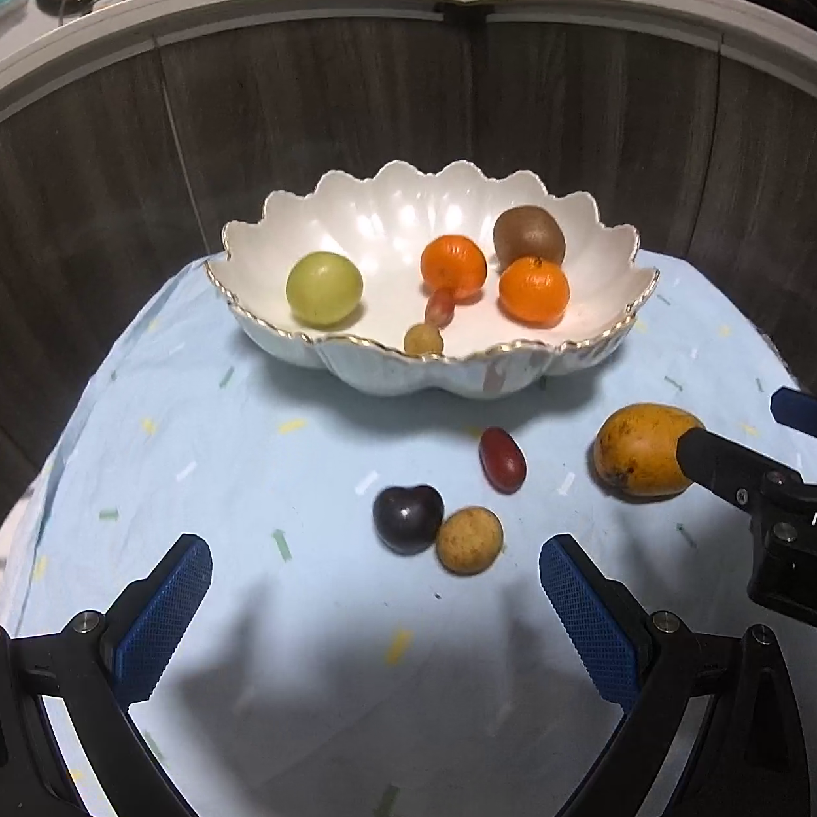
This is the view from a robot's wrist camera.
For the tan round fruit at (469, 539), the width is 27 millimeters.
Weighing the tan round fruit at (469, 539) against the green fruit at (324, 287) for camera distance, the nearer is the tan round fruit.
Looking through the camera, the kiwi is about 246 millimeters away.
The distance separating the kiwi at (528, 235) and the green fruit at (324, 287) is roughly 148 millimeters.
